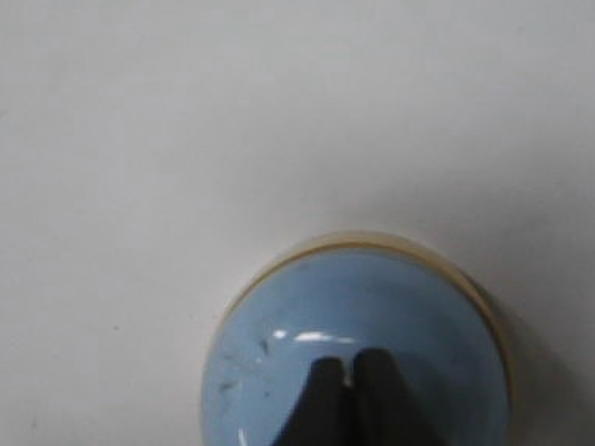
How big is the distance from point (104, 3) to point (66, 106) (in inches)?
0.95

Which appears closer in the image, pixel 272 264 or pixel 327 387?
pixel 327 387

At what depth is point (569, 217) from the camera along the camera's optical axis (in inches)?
6.47

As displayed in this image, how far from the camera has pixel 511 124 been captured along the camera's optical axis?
16.5 cm

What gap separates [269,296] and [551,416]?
0.234ft

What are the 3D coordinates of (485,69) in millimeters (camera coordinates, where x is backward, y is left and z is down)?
(-165, -41, -33)

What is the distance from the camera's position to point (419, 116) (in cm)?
16.7

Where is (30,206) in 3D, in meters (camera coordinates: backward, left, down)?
(-0.177, 0.059, -0.004)

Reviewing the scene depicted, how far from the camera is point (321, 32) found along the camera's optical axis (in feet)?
0.55

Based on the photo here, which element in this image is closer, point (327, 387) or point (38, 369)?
point (327, 387)

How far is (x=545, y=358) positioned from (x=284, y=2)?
97 mm

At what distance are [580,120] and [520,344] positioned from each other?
50 mm

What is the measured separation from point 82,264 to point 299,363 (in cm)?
6.5

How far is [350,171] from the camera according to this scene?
0.555ft

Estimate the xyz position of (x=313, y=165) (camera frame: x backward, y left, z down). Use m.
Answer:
(-0.170, -0.003, -0.013)

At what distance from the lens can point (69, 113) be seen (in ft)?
0.58

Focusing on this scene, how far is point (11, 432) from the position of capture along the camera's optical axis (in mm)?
179

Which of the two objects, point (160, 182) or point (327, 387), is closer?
point (327, 387)

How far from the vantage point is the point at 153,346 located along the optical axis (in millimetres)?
175

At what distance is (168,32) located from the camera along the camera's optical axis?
0.17 metres
